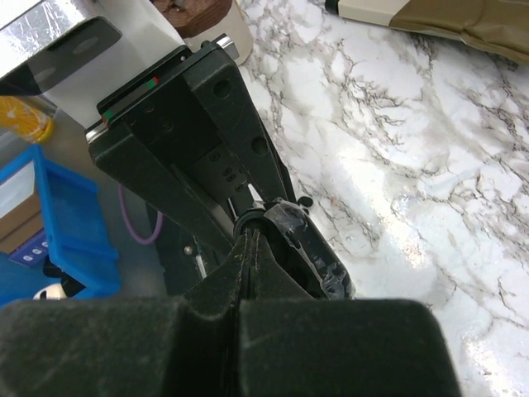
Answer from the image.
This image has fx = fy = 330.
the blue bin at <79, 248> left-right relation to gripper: Left
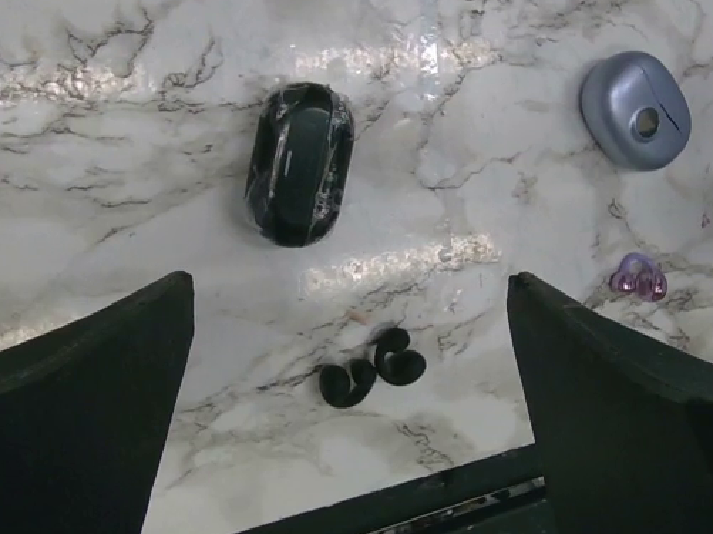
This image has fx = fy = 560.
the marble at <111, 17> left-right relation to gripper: Left
